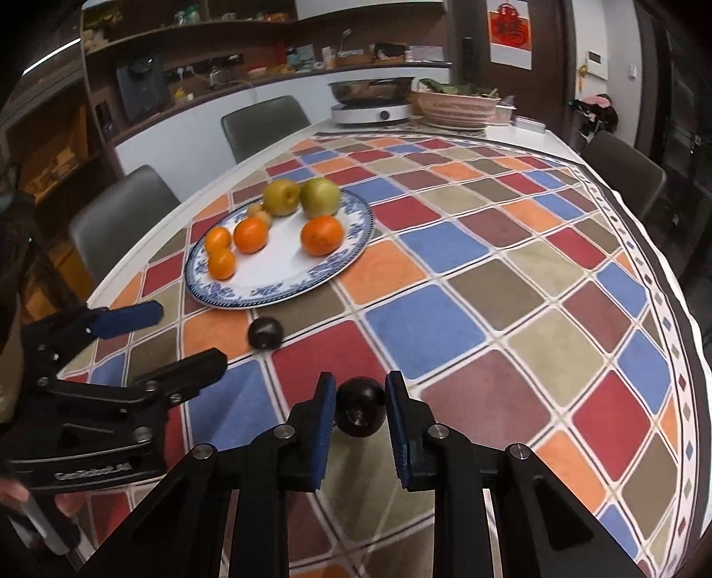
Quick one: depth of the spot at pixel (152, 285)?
Roughly 0.280 metres.
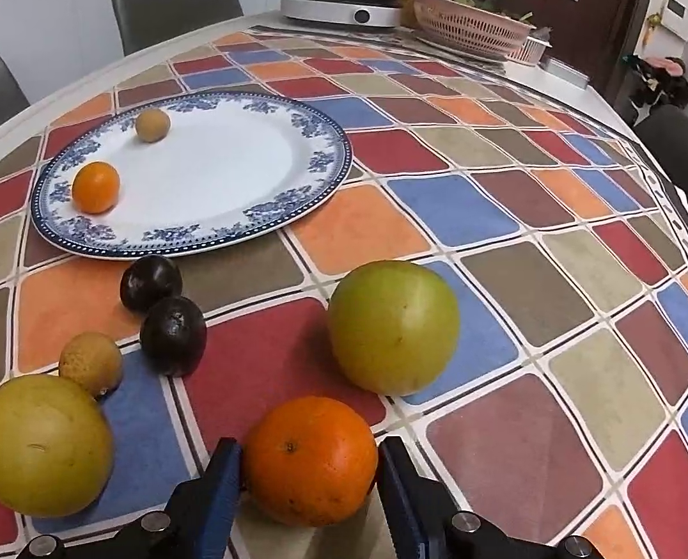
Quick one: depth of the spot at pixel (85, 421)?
Roughly 0.092 metres.
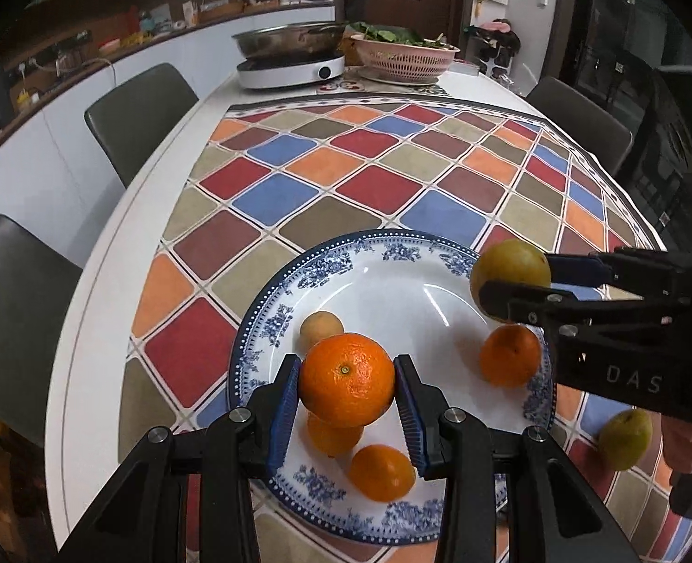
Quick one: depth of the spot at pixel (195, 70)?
Roughly 1.113 metres.
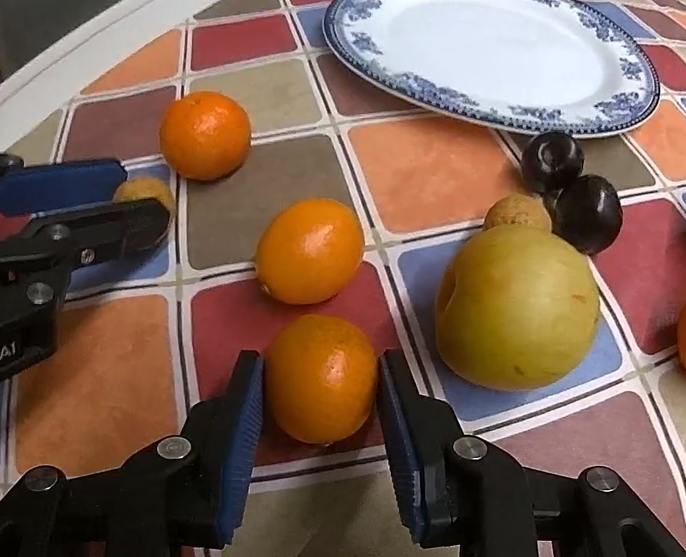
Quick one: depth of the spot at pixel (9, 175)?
Roughly 0.123 metres.
